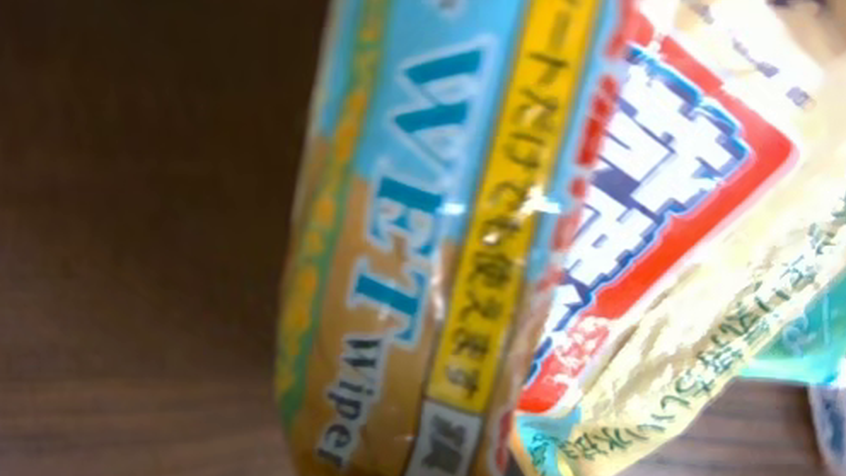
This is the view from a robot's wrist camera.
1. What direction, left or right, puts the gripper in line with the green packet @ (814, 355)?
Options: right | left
right
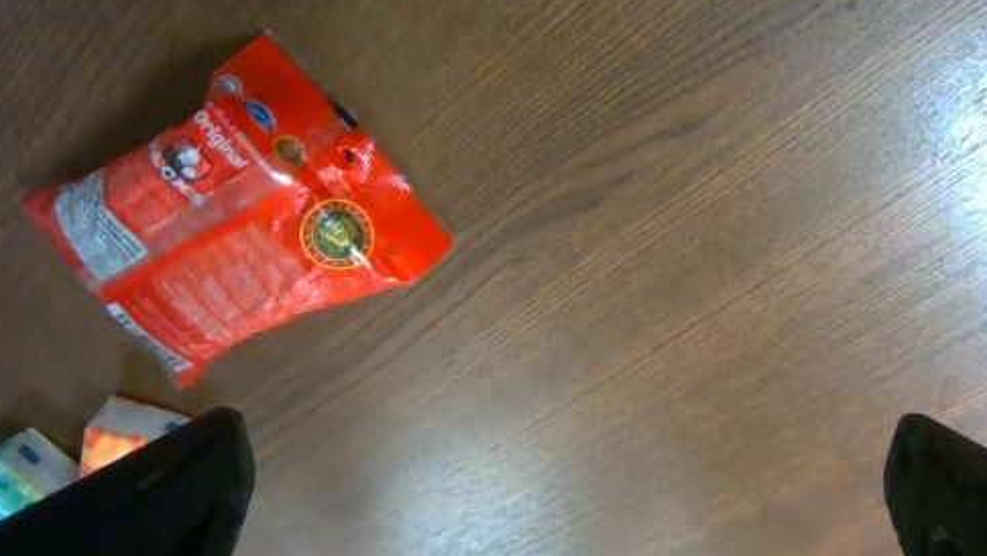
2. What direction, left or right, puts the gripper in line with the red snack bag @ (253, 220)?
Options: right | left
left
